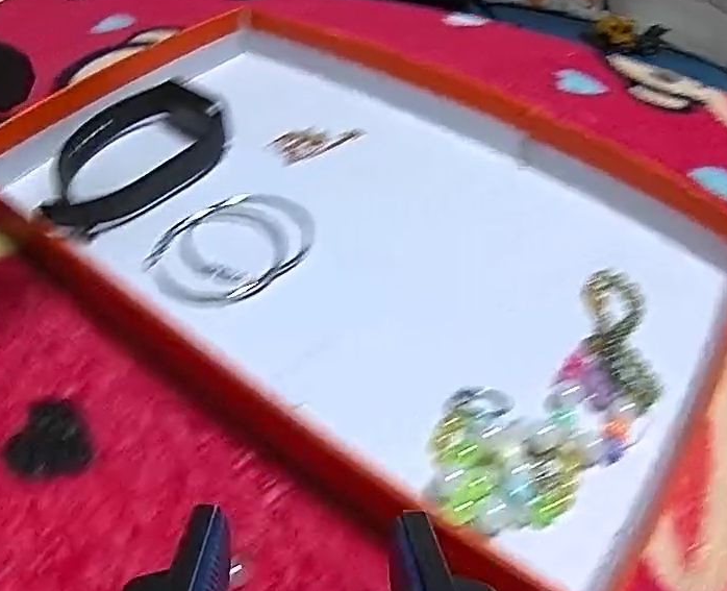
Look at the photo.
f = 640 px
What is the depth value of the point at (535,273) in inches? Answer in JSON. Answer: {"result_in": 9.6}
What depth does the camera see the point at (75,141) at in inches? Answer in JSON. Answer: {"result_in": 10.6}
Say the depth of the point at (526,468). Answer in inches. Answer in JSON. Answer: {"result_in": 7.1}
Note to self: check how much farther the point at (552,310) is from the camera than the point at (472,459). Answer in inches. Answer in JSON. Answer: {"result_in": 1.9}
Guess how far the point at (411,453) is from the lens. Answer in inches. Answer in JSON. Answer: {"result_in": 7.3}
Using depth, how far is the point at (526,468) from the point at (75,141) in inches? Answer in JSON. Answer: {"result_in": 9.3}
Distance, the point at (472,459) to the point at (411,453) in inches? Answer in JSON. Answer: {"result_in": 0.7}
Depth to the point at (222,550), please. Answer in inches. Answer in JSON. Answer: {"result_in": 4.3}
